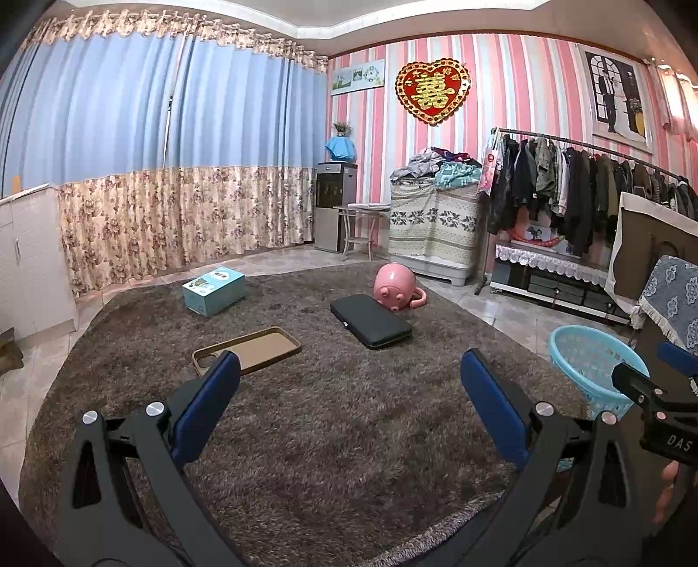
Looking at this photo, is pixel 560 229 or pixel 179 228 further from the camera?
pixel 179 228

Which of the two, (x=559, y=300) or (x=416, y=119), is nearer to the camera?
(x=559, y=300)

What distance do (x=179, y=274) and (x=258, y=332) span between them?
219.2cm

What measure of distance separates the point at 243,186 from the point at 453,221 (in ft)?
6.61

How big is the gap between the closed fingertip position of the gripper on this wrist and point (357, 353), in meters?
0.24

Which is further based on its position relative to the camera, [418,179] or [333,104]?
[333,104]

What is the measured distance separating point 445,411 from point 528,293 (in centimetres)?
203.5

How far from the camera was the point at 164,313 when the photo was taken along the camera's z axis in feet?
1.35

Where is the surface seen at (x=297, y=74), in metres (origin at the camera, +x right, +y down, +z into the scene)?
(-0.604, -2.388, 2.472)

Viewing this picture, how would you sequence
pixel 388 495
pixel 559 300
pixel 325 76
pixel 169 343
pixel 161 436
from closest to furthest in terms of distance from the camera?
pixel 161 436 → pixel 388 495 → pixel 169 343 → pixel 559 300 → pixel 325 76

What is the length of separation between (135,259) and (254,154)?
1.56 meters

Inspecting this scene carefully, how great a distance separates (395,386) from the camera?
0.30 meters

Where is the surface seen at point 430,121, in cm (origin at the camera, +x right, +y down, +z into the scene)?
(82.5, -157.6, 231.2)

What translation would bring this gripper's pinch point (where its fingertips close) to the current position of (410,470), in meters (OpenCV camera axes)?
(0.053, 0.130, 0.053)

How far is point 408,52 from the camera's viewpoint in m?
2.15

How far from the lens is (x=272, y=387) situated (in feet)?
0.94

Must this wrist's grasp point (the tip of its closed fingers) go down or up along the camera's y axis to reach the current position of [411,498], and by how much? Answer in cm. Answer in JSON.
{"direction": "down", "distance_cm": 13.9}

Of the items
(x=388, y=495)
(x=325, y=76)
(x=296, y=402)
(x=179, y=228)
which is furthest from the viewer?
(x=325, y=76)

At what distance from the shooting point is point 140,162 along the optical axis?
157.1cm

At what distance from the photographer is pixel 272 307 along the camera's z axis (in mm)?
480

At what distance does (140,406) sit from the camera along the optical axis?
210 millimetres

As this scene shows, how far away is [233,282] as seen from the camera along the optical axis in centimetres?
47.4

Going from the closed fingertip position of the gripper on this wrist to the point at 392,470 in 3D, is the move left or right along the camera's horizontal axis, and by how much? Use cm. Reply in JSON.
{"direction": "right", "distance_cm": 3.7}

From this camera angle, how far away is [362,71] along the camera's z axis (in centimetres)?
254.6

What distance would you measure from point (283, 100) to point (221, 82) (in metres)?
0.78

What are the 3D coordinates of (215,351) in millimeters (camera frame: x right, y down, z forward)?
(-189, 104, 340)

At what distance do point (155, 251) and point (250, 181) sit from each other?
1.19 metres
